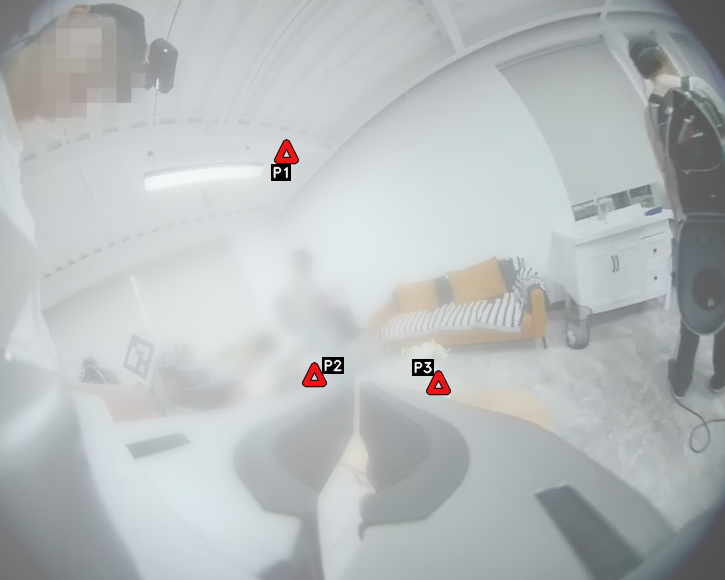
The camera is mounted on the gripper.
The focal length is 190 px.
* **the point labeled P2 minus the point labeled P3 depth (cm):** 166
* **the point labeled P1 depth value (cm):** 194
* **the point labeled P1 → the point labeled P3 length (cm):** 277
